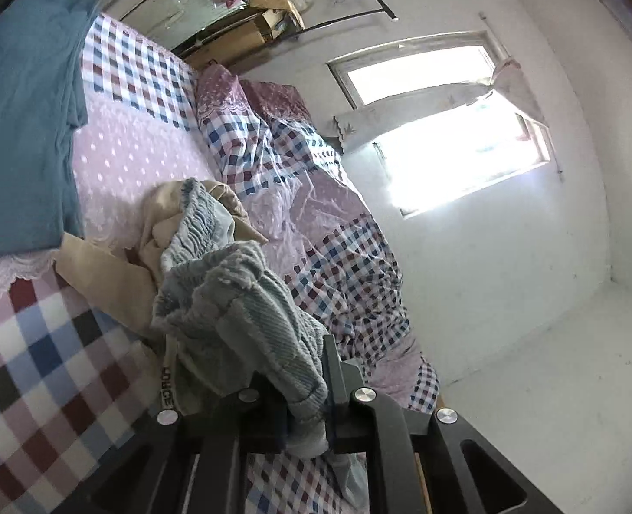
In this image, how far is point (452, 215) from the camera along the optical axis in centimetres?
133.6

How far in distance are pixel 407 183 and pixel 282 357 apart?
1.510 meters

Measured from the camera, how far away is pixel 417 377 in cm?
100.8

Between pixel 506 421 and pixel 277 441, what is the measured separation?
5.596 ft

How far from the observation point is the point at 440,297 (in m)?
1.438

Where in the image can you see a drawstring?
(169, 377)

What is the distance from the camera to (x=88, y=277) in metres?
0.160

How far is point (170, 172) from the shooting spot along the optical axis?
39.1cm

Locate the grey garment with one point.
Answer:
(240,307)

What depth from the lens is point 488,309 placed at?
1.427 metres

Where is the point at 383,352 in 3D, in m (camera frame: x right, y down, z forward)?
(0.286, 0.393, 1.044)

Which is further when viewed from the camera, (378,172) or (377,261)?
(378,172)

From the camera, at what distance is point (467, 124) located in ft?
4.232

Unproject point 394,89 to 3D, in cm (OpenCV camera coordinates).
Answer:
(45.1, -94.7, 125.0)

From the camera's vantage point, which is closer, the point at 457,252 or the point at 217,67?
the point at 217,67

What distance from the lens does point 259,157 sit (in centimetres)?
66.4

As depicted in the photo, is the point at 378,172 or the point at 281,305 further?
the point at 378,172

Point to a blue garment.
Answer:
[19, 116]

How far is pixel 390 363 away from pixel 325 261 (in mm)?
548

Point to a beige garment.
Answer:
[165,233]

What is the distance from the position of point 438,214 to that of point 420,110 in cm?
56.2
